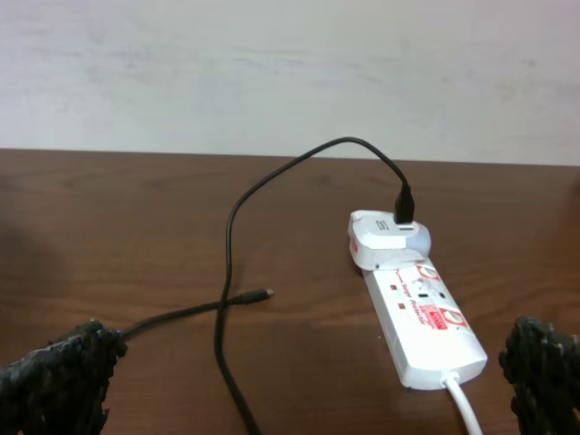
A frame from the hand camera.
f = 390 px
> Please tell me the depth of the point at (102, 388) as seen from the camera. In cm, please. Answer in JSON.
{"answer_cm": 9.0}
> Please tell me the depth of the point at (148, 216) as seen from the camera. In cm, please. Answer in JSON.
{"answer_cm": 44.5}
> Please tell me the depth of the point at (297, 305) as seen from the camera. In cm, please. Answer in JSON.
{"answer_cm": 33.7}
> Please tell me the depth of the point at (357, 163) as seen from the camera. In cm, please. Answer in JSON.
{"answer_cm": 60.9}
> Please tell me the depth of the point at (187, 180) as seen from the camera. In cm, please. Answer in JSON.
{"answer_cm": 52.3}
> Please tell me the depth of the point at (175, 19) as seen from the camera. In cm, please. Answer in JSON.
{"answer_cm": 50.7}
